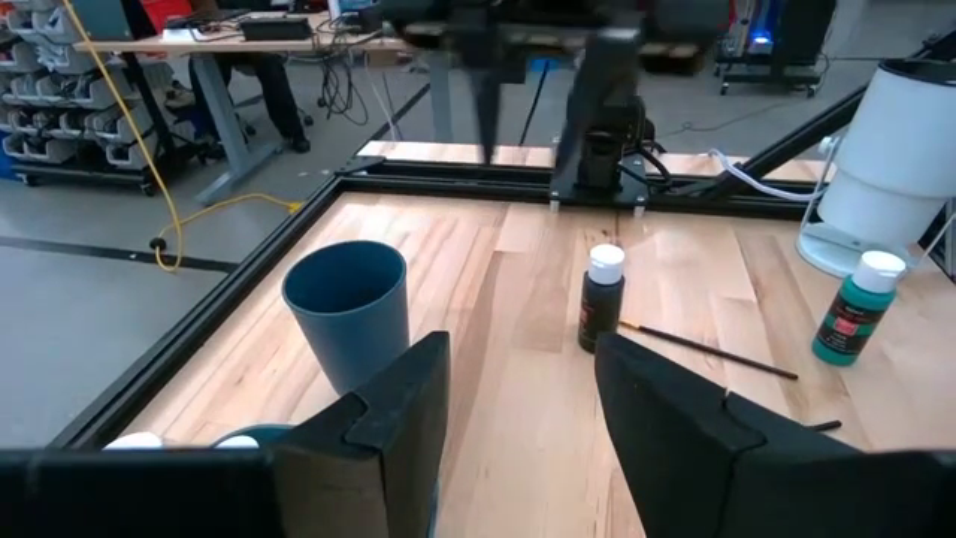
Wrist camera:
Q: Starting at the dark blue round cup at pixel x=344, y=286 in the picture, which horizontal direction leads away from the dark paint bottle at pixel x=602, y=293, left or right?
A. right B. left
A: B. left
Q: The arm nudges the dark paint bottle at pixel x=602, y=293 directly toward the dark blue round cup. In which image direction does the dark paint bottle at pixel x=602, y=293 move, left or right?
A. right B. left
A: B. left
